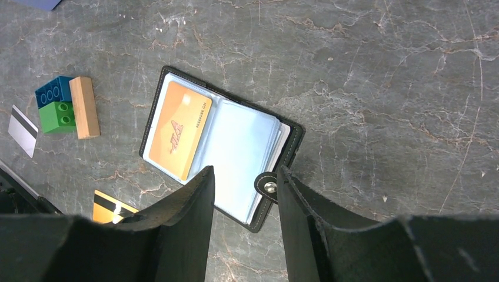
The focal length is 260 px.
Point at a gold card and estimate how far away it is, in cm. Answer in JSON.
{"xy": [186, 105], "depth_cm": 24.2}
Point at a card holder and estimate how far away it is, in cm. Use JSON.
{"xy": [296, 132], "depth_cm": 20.2}
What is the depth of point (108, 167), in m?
0.317
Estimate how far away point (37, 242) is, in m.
0.032
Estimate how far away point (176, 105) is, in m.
0.247
